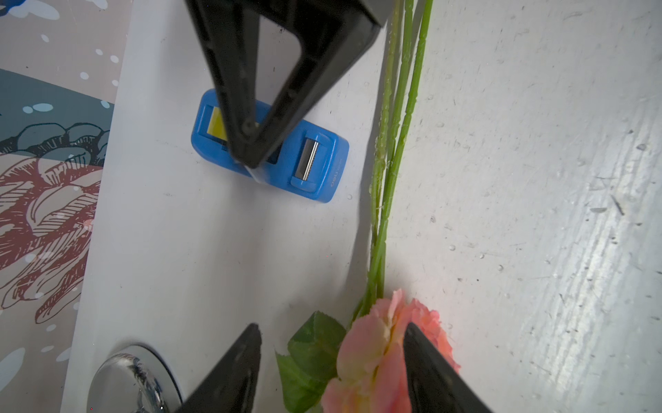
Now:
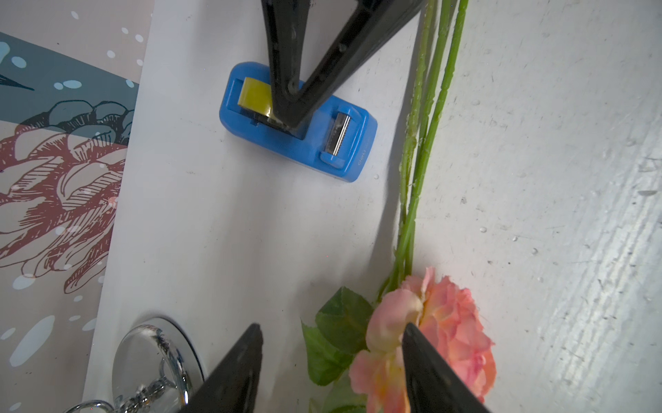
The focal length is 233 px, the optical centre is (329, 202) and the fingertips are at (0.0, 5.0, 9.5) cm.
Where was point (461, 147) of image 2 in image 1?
[428, 167]
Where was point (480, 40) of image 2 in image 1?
[442, 65]
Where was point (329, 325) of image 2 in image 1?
[302, 352]
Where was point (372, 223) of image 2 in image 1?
[347, 243]
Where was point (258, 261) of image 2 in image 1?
[236, 283]
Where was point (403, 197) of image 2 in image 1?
[374, 219]
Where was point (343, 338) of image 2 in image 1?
[316, 366]
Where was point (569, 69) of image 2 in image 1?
[523, 93]
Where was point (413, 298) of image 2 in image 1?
[381, 324]
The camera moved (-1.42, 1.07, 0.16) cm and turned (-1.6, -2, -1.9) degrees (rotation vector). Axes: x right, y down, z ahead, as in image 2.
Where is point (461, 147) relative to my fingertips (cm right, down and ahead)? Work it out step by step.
Same point in image 1: (428, 167)
Lens distortion: small
Without the rotation = (428, 167) rotated by (1.6, 2, 1.9) degrees = (439, 163)
Shift in x = 439 − 461 = -22 px
Pixels from centre = 439 − 329 = 110 px
Depth = (focal length × move right − pixels from centre × move ahead) ÷ shift = (233 × (-1.42) − 110 × 0.16) ÷ (-22) = (-330.86 − 17.6) ÷ (-22) = -348.46 ÷ (-22) = 15.8 cm
Right of the camera ≈ 8.9 cm
Down from the camera ≈ -3.5 cm
Offset = (right, down, depth) − fingertips = (8.9, -3.5, 15.8) − (0.0, 5.0, 9.5) = (8.9, -8.5, 6.3) cm
Would closing now pinch that exact spot? no
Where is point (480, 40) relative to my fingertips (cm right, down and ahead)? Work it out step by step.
Same point in image 1: (442, 65)
Lens distortion: small
Without the rotation = (442, 65) rotated by (1.6, 2, 1.9) degrees = (459, 58)
Shift in x = 459 − 480 = -21 px
Pixels from centre = 459 − 329 = 130 px
Depth = (focal length × move right − pixels from centre × move ahead) ÷ shift = (233 × (-1.42) − 130 × 0.16) ÷ (-21) = (-330.86 − 20.8) ÷ (-21) = -351.66 ÷ (-21) = 16.7 cm
Right of the camera ≈ 10.8 cm
Down from the camera ≈ -10.9 cm
Offset = (right, down, depth) − fingertips = (10.8, -10.9, 16.7) − (0.0, 5.0, 9.5) = (10.8, -15.9, 7.2) cm
Would closing now pinch that exact spot? no
